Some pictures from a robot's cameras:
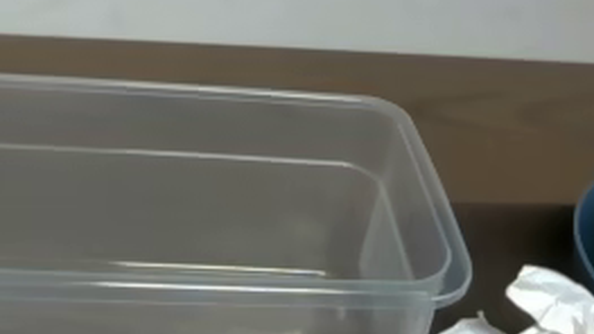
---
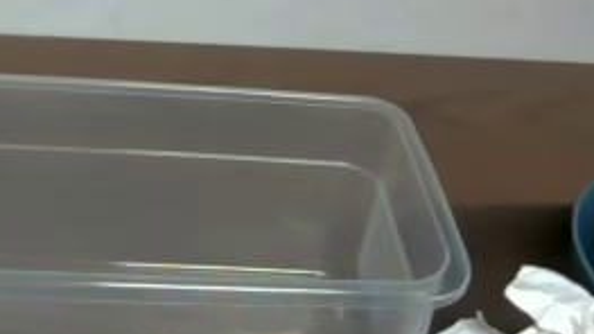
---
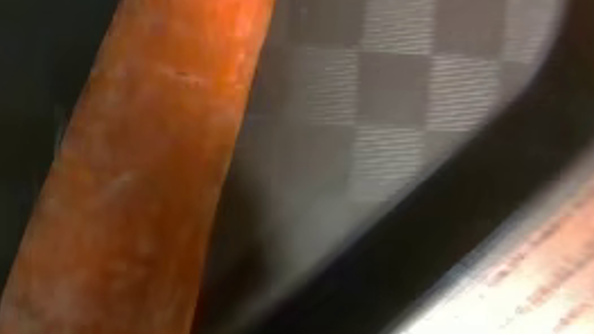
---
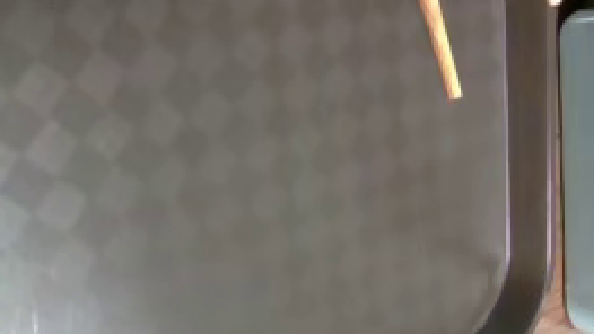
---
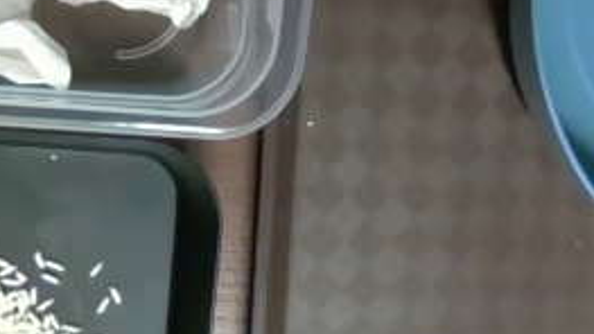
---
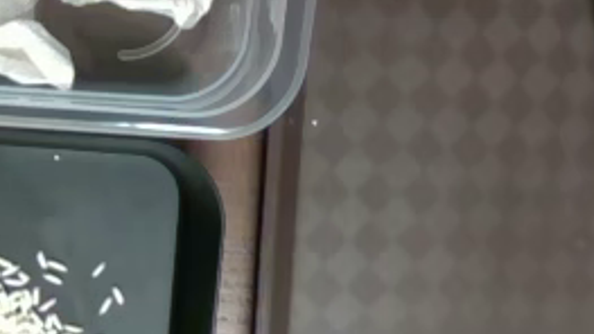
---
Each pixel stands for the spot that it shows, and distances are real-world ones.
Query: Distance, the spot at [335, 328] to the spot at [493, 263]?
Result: 66 mm
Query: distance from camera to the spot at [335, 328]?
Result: 273 mm
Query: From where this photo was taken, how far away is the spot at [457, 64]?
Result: 270 mm
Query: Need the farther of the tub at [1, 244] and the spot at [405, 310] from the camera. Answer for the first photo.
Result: The tub at [1, 244]
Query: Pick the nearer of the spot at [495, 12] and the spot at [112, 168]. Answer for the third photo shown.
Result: The spot at [112, 168]
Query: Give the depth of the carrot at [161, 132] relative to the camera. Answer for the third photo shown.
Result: 97 mm
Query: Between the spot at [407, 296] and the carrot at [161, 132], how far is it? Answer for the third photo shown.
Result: 49 mm
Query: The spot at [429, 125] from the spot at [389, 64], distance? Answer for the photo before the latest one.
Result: 27 mm
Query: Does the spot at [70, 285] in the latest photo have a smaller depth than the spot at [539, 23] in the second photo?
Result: Yes
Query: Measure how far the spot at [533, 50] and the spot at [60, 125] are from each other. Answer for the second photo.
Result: 453 mm
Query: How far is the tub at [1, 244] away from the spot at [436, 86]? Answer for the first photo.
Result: 361 mm
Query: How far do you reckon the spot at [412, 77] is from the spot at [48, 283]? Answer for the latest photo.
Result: 146 mm
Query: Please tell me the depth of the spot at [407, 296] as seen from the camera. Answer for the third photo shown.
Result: 119 mm
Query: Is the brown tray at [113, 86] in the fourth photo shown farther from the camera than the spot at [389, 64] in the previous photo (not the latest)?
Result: No
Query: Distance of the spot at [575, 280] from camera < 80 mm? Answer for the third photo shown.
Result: No
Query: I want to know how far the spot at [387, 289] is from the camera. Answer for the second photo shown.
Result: 224 mm
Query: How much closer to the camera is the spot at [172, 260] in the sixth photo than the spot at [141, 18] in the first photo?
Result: 332 mm
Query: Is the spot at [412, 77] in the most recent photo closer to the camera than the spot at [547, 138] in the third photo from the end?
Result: Yes
